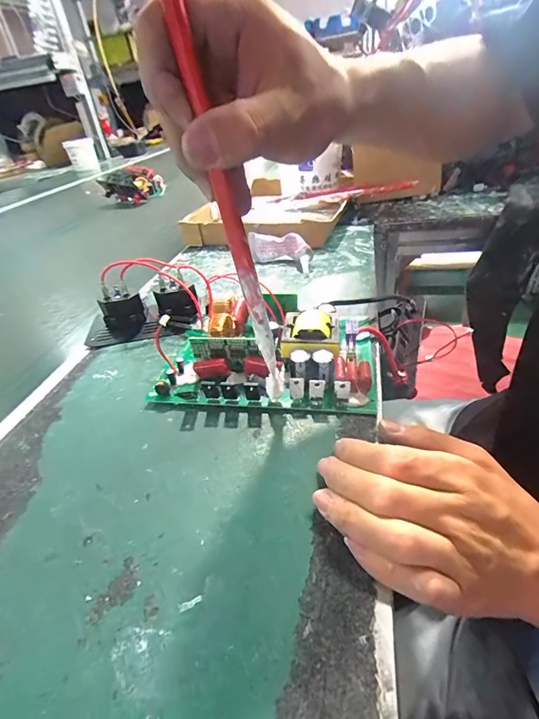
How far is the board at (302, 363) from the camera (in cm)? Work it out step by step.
Edge pixels: (148, 394), (381, 407)
Real span ≈ 19.3 cm
Span in the image = √((381 - 148)² + (407 - 394)²) = 233 px
Focal length ≈ 370 px
Depth = focal length × real span / span in the image = 370 × 19.3 / 233 = 30.6 cm
